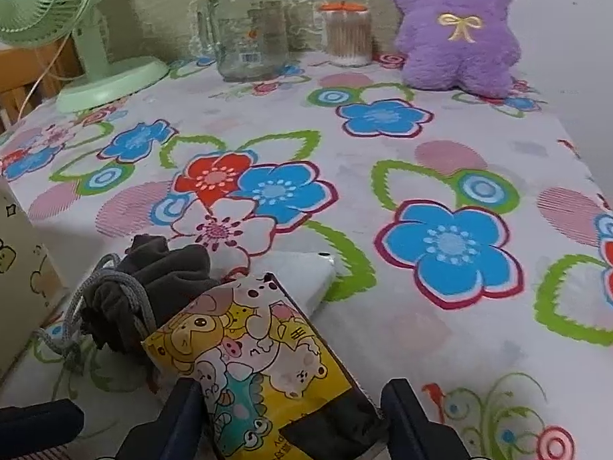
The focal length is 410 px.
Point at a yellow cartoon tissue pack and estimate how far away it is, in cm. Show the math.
Pixel: (270, 381)
Edges: (209, 427), (331, 351)
Apparent size = √((331 − 209)² + (427 − 351)²) = 144 px
Actual size ≈ 4.1 cm
Distance from the camera = focal length × actual size / apparent size = 410 × 4.1 / 144 = 11.7 cm
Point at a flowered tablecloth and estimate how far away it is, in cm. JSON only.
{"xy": [430, 147], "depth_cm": 28.3}
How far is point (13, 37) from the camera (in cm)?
35.4
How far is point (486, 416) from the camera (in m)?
0.138
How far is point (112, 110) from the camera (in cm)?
43.0
